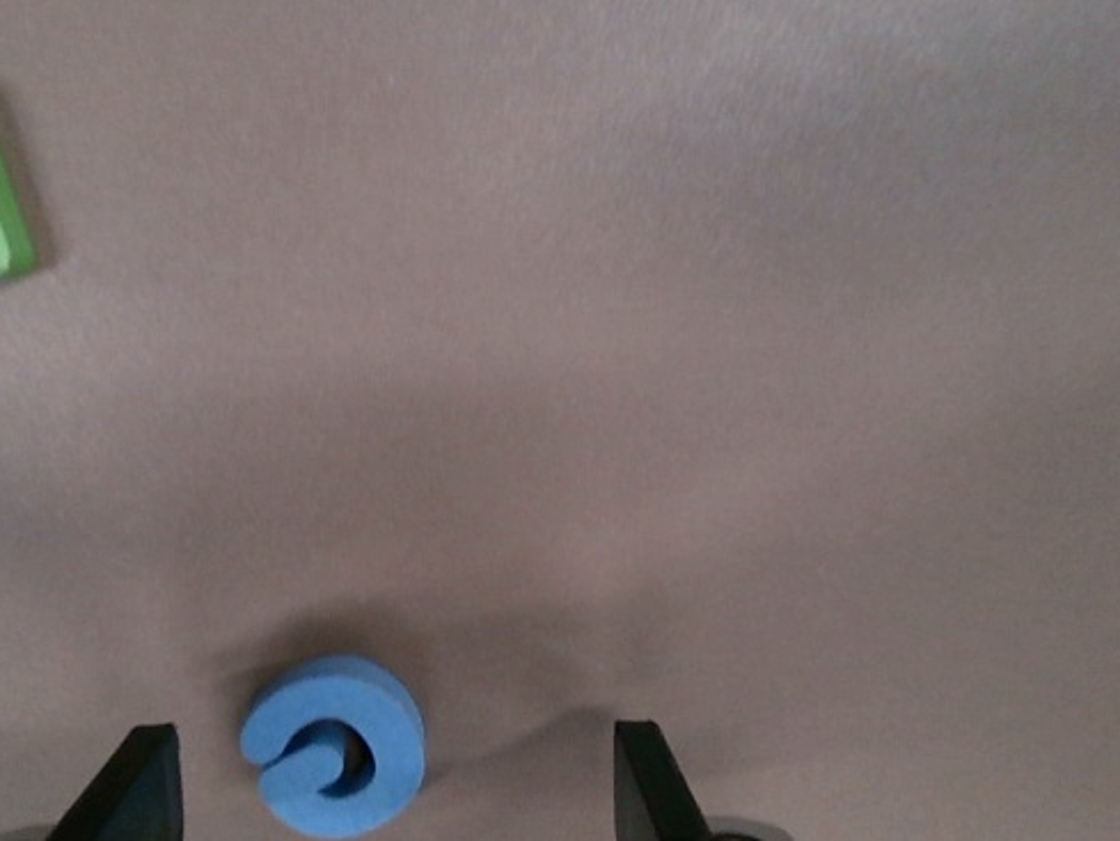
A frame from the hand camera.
The blue letter at [330, 745] width in mm?
~31 mm
What depth would a depth sensor at the camera report for the blue letter at [330, 745] in mm?
~152 mm
